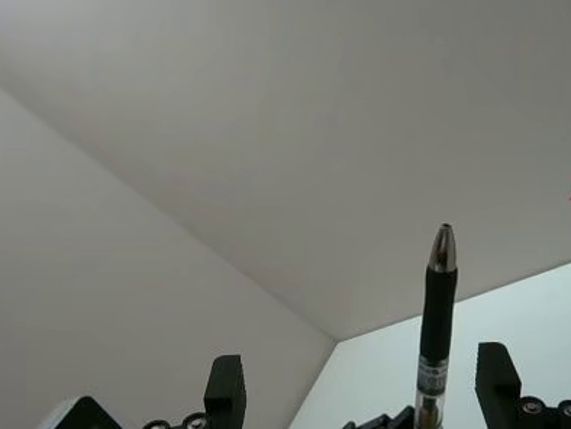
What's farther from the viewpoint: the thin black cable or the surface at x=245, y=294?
Not found
